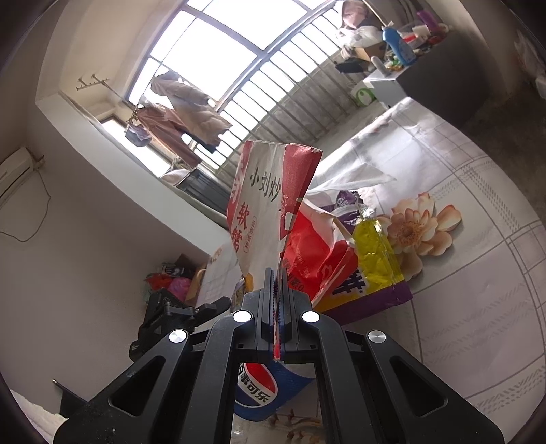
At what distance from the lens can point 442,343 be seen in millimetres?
100

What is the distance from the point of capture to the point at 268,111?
1949 millimetres

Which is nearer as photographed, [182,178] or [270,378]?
[270,378]

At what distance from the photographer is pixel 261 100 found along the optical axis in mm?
1875

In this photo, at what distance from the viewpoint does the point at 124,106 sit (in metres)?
1.941

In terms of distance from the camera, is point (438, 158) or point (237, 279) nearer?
point (438, 158)

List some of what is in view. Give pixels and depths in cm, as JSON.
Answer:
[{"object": "yellow wrapper", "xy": [371, 249], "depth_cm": 15.1}]

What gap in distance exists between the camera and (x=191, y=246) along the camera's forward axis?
1256 mm

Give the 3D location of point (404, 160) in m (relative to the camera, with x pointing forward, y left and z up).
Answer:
(0.241, -0.169, 0.090)

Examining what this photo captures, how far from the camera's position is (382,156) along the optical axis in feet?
0.929

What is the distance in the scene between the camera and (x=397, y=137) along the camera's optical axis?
0.904 ft

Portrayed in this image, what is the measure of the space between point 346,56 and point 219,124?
46.11 inches

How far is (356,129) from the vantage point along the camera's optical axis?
151.9 centimetres

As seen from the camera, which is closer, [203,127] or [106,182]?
[106,182]

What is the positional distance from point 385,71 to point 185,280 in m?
1.567

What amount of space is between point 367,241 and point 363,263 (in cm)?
2.0

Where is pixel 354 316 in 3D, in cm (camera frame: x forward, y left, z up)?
(13.7, -5.4, -6.6)

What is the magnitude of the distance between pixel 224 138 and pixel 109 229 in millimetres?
1567
